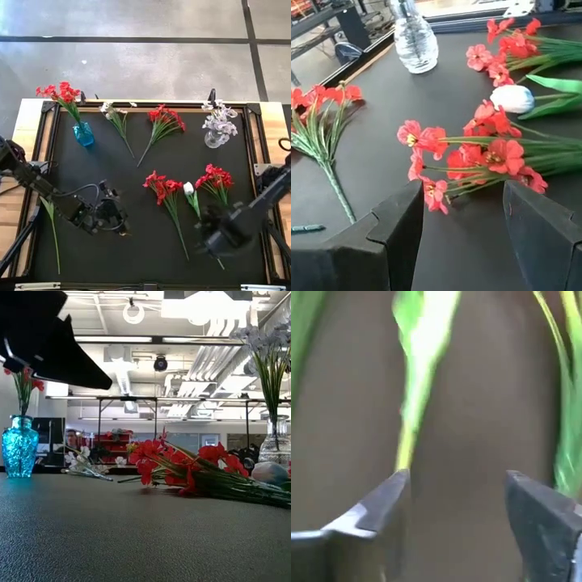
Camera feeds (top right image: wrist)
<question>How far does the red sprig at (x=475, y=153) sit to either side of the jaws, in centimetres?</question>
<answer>1.9 centimetres right.</answer>
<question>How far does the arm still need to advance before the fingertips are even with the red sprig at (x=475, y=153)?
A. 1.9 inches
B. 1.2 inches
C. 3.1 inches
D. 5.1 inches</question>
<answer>D</answer>
